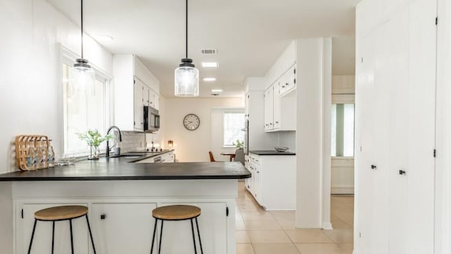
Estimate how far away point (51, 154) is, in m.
2.74
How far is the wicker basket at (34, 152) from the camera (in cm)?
243.2
